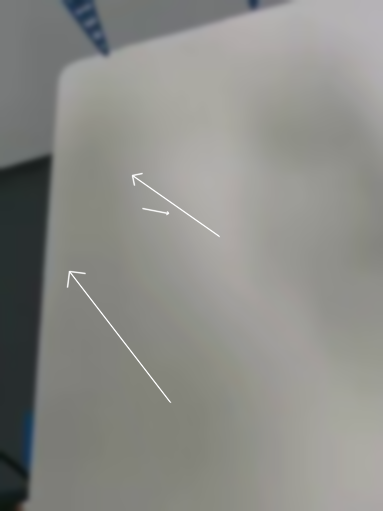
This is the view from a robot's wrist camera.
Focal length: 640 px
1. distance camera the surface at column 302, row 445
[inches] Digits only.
20
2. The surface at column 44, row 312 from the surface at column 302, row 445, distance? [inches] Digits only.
12
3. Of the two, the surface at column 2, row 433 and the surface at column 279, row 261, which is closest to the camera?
surface at column 279, row 261
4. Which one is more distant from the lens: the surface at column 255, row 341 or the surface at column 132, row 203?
surface at column 132, row 203
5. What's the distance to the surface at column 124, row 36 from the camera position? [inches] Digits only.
74
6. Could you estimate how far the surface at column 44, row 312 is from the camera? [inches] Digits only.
26
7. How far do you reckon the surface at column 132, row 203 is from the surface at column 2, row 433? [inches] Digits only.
38
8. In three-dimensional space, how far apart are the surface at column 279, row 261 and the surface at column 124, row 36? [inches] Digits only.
56
